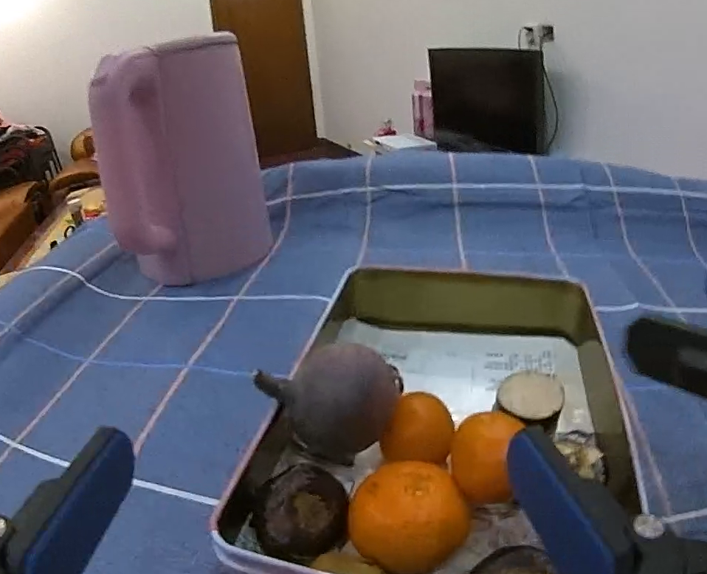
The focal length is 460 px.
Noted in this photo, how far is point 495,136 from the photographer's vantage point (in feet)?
5.834

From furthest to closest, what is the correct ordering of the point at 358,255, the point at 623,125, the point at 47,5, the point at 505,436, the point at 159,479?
the point at 47,5
the point at 623,125
the point at 358,255
the point at 159,479
the point at 505,436

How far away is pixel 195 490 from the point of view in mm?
190

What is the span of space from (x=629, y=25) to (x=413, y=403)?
5.131 ft

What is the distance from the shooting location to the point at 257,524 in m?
0.149

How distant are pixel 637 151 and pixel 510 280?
4.603 feet

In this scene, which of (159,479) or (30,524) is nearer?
(30,524)

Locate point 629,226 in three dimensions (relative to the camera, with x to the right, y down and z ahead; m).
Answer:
(0.289, -0.065, 0.404)

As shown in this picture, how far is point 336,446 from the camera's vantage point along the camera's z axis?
17.2 cm

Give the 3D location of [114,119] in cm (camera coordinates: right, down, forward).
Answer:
(-16.4, -11.9, 26.7)

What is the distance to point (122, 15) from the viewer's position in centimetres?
316.5

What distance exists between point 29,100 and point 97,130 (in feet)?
14.075

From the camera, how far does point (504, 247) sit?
1.327 ft

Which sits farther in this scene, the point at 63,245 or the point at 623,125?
the point at 623,125

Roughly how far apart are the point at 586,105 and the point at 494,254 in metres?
1.420

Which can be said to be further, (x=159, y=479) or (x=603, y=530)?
(x=159, y=479)

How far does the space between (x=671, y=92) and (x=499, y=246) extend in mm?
1212

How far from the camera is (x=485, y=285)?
27.2 centimetres

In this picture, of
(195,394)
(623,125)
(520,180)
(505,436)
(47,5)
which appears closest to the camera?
(505,436)

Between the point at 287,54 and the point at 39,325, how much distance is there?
4331 millimetres

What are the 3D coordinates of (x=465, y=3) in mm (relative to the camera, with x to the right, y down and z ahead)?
(573, -1392, 1856)

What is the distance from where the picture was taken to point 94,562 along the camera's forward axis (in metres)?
0.148

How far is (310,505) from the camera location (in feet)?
0.507
